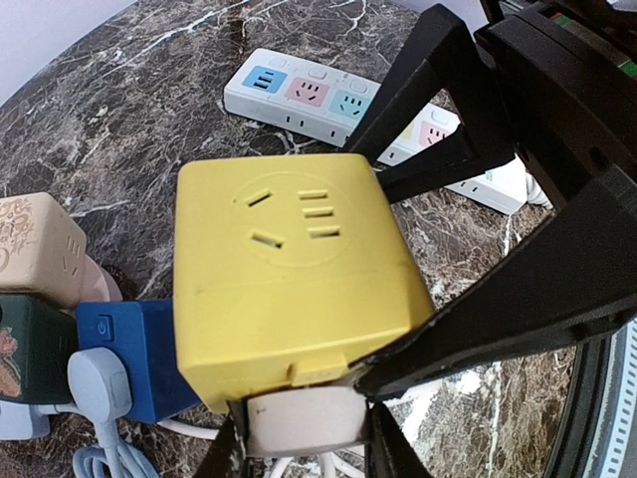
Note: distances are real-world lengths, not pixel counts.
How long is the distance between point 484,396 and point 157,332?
23.5 cm

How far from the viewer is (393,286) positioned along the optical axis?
75 millimetres

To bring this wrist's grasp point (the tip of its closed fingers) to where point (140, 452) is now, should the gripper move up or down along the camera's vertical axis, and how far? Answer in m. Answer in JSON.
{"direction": "down", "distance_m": 0.080}

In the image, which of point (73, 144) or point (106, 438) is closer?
point (106, 438)

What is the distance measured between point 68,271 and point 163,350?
9.0cm

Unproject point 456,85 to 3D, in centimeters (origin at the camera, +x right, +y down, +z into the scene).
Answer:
(4.4, -4.7, 9.0)

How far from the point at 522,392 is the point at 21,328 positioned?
34.6cm

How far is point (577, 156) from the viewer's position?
6.0cm

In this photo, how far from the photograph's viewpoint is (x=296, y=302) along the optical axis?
0.069 m

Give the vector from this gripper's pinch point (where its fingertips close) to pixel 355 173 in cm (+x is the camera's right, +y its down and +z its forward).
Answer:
(1.1, -7.3, 0.4)

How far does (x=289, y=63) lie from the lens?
0.999ft

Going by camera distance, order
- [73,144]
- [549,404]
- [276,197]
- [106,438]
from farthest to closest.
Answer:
[73,144] > [549,404] > [106,438] > [276,197]

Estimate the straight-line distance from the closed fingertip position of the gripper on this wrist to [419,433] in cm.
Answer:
16.1

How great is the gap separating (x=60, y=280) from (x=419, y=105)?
200 millimetres

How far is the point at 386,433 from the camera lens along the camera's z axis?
0.073 meters

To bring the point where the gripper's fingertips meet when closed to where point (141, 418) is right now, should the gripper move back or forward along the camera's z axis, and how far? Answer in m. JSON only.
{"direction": "forward", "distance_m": 0.041}

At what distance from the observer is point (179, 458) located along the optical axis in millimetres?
183

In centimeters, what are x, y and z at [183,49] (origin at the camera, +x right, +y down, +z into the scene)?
(-15.0, -22.8, 34.5)

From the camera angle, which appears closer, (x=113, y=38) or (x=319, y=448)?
(x=319, y=448)

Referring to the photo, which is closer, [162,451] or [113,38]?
[162,451]

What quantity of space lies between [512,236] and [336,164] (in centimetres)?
26.9

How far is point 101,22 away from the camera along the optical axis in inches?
14.49

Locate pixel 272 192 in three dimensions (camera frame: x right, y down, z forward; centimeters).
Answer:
(-1.0, -1.2, 8.7)

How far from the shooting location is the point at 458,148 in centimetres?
12.0

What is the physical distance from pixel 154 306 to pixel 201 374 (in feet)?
0.316

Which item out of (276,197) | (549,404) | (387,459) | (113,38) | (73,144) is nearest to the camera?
(387,459)

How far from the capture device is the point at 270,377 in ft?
0.230
